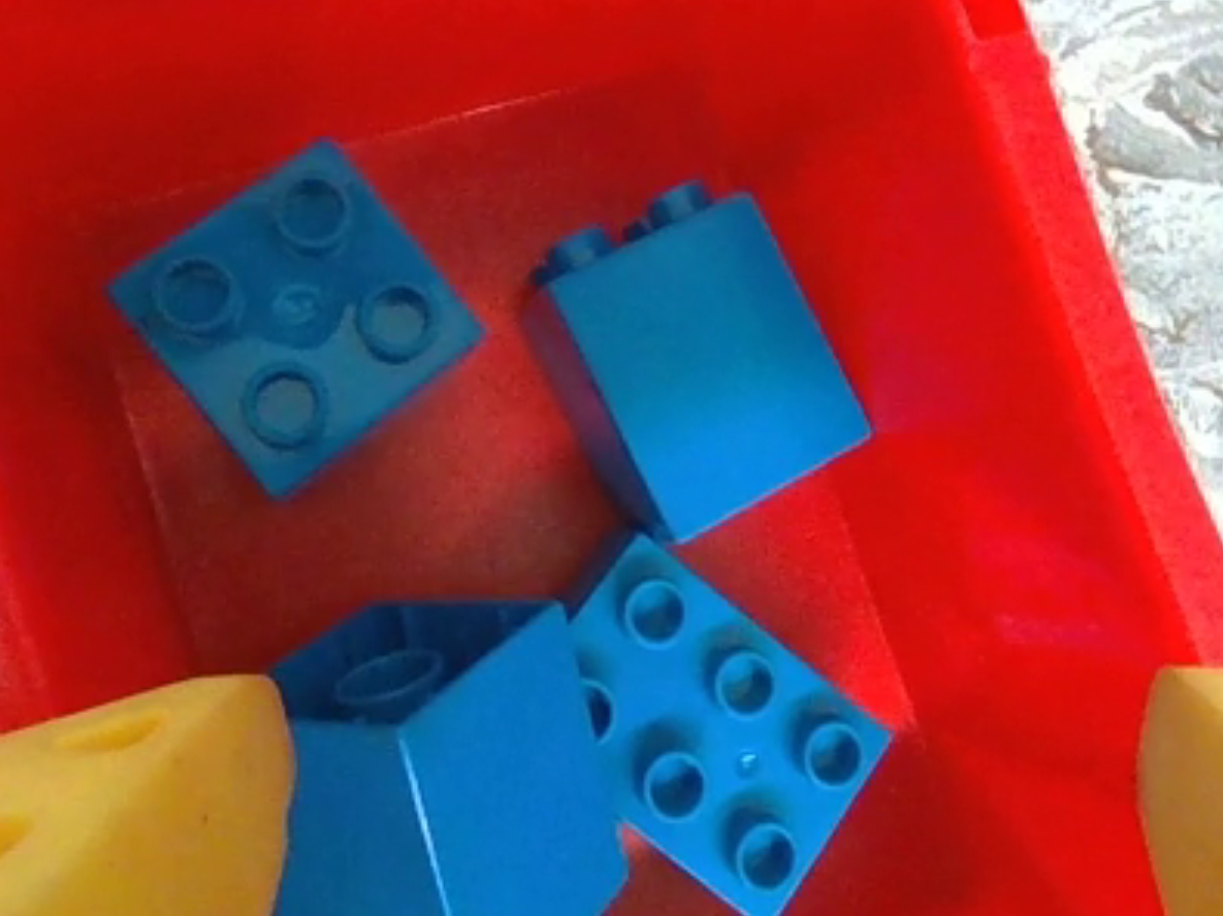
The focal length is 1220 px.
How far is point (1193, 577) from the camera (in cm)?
12.7
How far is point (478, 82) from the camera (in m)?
0.178
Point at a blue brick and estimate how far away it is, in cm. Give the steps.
Location: (295, 307)
Endpoints: (214, 210), (383, 420)
Size in pixels = √((383 - 214)² + (420 - 210)²) = 270 px
Real size ≈ 3.1 cm
Depth = focal length × real size / size in pixels = 1220 × 3.1 / 270 = 14.0 cm
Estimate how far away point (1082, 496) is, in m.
0.134
